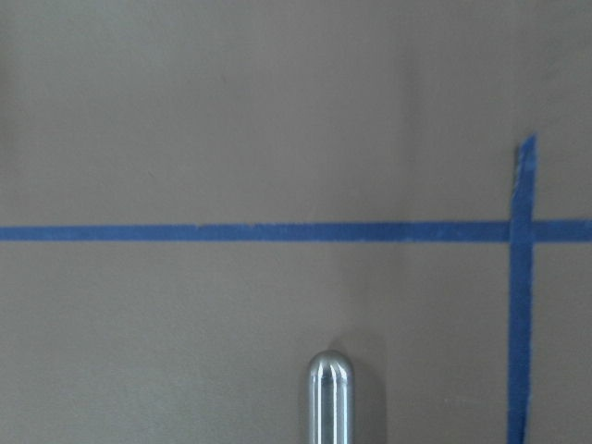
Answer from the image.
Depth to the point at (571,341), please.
7.5in
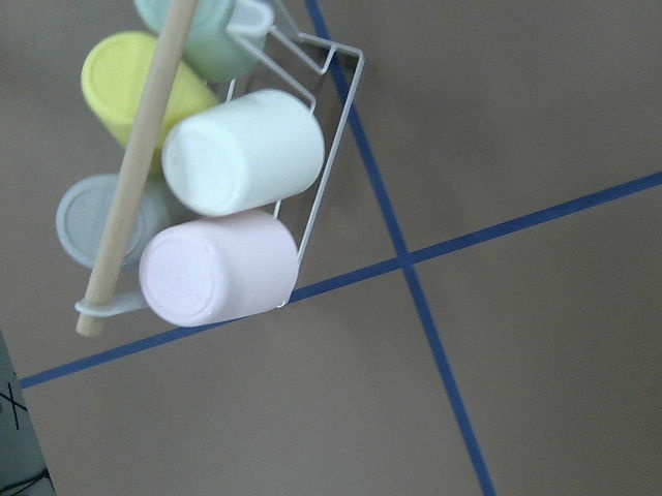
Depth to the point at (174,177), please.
10.4in
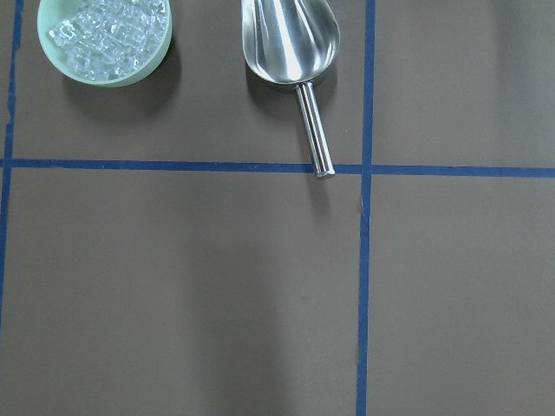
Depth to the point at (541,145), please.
16.3in
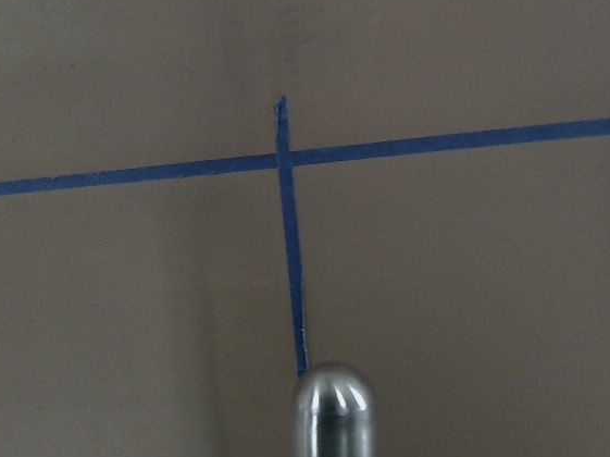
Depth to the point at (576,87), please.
11.8in
